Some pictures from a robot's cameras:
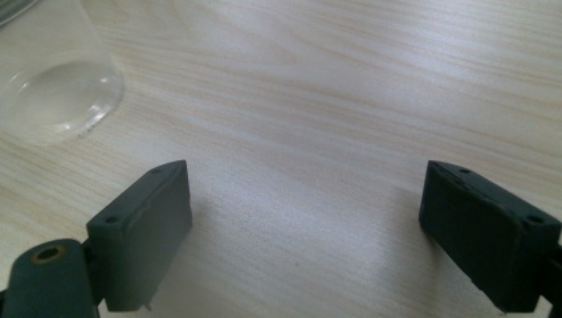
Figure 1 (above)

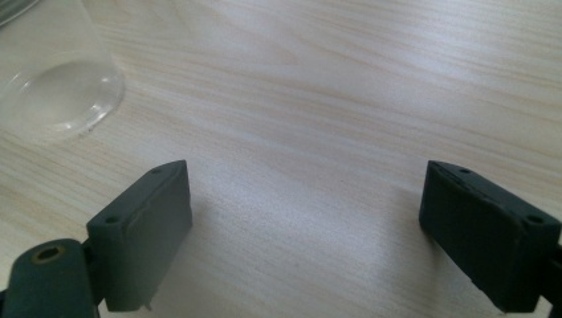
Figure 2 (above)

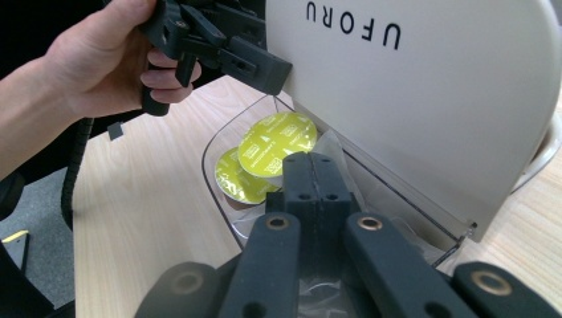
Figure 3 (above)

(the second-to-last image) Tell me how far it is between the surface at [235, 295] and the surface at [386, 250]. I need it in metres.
0.054 metres
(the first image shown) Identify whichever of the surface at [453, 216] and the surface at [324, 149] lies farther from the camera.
the surface at [324, 149]
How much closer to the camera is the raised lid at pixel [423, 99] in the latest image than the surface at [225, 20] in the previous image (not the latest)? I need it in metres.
0.050 metres
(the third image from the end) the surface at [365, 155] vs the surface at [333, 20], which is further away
the surface at [333, 20]
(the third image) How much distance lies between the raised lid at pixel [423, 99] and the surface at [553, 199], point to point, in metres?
0.227 metres
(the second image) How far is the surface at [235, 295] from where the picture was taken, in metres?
0.093 metres
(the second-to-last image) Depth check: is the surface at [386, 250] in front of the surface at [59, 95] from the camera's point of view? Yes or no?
yes
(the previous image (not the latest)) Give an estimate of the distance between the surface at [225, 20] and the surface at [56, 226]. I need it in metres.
0.125 metres
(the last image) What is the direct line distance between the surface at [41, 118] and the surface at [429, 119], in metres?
0.286 metres
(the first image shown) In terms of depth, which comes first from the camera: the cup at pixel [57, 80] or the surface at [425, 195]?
the surface at [425, 195]
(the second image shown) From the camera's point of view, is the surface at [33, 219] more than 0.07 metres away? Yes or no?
yes
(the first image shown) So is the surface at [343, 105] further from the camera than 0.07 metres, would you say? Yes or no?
yes
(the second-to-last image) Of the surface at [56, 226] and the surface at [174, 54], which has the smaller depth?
the surface at [56, 226]
